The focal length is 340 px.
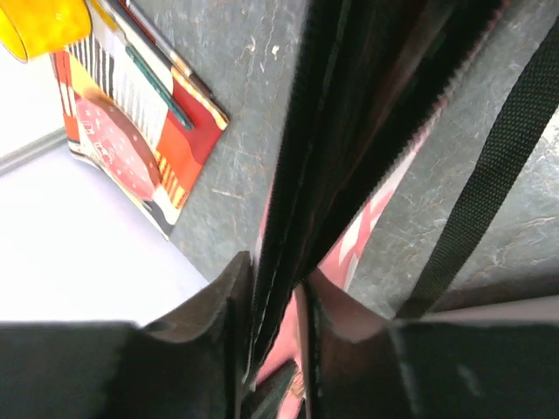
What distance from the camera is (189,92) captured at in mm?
356

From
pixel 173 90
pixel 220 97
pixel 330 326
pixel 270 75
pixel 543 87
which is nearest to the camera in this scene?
pixel 330 326

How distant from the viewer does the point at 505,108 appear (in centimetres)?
18.9

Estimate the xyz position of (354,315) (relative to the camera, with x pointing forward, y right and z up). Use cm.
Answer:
(7.9, 1.8, -2.4)

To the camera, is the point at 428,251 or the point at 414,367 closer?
the point at 414,367

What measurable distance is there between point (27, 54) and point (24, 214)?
1.626 ft

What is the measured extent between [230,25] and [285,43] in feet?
0.189

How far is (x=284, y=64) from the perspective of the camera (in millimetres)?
269

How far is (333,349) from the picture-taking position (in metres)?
0.069

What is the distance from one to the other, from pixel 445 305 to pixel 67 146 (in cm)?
87.1

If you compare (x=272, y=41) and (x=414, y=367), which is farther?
(x=272, y=41)

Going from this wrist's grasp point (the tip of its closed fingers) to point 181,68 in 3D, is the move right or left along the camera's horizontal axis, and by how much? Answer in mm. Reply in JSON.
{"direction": "left", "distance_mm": 96}

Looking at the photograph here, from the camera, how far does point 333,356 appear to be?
0.227 ft

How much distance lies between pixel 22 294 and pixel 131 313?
21.7 cm

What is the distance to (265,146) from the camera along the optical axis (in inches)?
13.65

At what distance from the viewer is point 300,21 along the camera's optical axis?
9.38 inches

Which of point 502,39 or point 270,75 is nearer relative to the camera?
point 502,39

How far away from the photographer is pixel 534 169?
19.8cm

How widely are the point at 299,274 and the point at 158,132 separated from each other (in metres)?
0.422

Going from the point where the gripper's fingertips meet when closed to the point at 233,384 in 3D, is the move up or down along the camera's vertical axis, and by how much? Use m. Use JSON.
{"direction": "down", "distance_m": 0.033}

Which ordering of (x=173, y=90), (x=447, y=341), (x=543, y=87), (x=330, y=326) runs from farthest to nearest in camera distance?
1. (x=173, y=90)
2. (x=543, y=87)
3. (x=330, y=326)
4. (x=447, y=341)

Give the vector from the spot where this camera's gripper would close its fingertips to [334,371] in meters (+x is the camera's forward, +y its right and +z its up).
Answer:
(-0.082, 0.013, -0.011)

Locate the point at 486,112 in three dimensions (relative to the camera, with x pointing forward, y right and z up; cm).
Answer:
(19.6, 12.1, 5.7)

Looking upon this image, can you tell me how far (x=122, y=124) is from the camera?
0.506 meters

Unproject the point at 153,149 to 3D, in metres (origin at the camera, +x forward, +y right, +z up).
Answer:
(0.522, -0.191, 0.093)

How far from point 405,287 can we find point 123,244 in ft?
2.218

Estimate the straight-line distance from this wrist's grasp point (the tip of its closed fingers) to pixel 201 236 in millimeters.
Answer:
497
